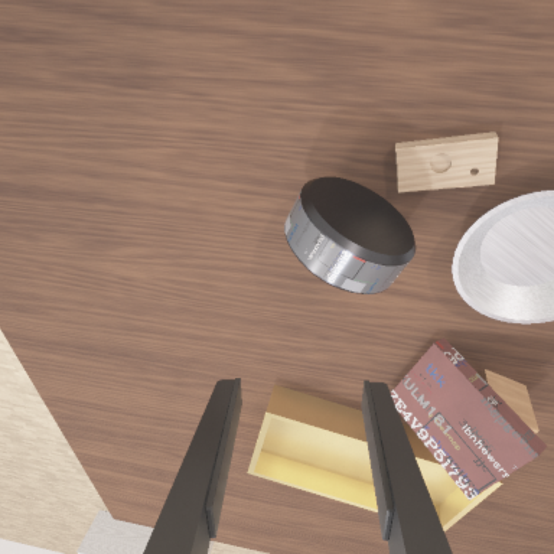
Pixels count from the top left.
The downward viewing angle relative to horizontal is 50 degrees.
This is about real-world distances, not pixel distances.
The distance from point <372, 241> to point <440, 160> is 78 mm.
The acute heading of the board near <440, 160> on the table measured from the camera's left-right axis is 13 degrees.
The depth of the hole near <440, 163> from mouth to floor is 4 mm.
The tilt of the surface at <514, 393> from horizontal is 90 degrees.
